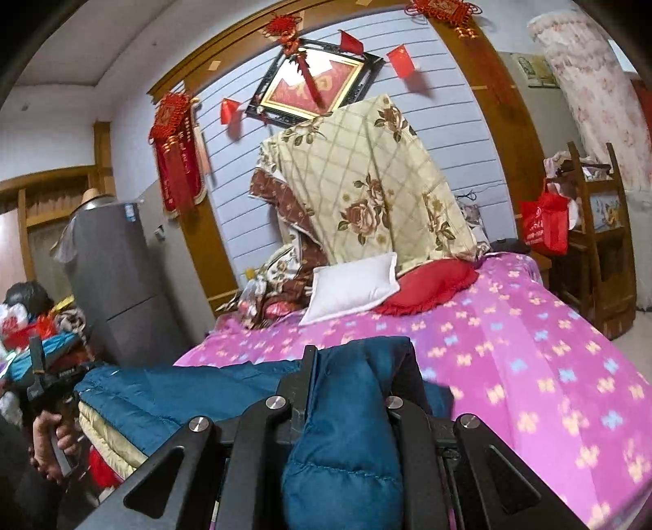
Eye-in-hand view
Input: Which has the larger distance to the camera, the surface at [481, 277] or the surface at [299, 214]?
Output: the surface at [299, 214]
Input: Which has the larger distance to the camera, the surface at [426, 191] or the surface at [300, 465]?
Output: the surface at [426, 191]
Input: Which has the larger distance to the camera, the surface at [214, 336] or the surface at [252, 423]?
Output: the surface at [214, 336]
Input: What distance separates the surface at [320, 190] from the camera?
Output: 47.1 in
